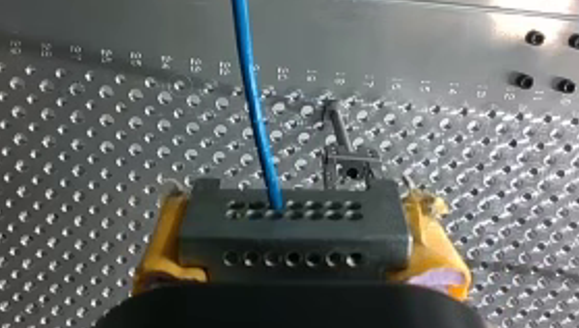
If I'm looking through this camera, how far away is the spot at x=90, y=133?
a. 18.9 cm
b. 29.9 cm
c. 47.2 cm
c
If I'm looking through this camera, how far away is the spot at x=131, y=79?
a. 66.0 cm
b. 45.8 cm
b
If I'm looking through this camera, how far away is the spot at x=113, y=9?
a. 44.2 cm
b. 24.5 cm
a
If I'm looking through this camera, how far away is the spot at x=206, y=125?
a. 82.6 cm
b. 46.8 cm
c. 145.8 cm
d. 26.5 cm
b
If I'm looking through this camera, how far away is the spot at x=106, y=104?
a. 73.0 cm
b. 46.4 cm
b
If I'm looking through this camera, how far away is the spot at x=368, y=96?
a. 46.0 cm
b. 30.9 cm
a
